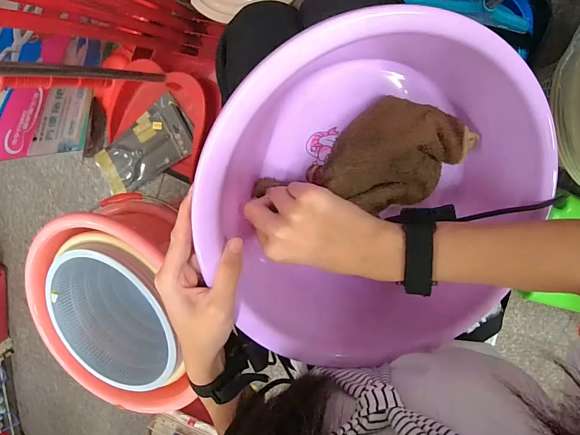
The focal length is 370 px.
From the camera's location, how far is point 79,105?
79.2 cm

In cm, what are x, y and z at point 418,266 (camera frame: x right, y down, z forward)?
(10.1, 4.1, 28.2)

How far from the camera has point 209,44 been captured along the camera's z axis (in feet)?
2.469

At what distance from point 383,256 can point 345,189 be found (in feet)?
0.220

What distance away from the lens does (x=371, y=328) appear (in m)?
0.362

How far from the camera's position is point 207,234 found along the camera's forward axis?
0.880 ft

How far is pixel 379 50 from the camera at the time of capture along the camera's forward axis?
0.321 metres

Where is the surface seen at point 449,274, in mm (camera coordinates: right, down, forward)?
(124, 47, 273)

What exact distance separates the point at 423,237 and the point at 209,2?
1.669 ft

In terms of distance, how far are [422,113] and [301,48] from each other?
0.509ft

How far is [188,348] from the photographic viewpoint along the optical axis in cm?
29.0

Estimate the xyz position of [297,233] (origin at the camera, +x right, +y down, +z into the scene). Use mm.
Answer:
(6, 12, 289)

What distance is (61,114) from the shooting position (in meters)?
0.737

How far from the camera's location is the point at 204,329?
10.91 inches

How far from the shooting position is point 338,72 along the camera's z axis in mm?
339
